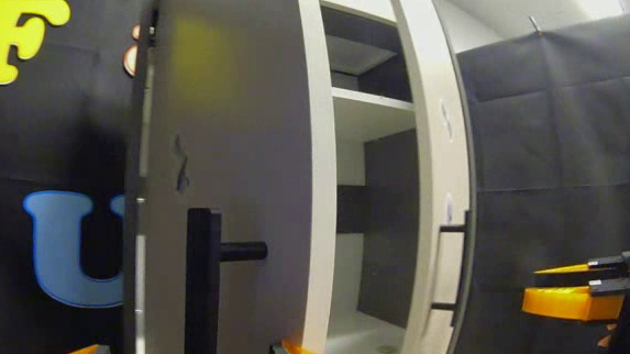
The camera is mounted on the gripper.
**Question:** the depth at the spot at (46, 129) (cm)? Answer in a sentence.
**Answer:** Relative to the camera, the spot at (46, 129) sits at a depth of 56.5 centimeters.

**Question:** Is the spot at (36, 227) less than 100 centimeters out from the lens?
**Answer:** yes

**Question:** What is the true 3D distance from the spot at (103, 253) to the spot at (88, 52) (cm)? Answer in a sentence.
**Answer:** Between the spot at (103, 253) and the spot at (88, 52), the distance is 52.7 centimeters.

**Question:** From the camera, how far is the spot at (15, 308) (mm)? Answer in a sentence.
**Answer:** The spot at (15, 308) appears at a camera distance of 486 millimeters.

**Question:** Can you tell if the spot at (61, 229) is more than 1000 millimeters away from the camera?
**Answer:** no

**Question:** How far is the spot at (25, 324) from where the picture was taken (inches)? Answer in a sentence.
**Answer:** The distance between the lens and the spot at (25, 324) is 19.4 inches.

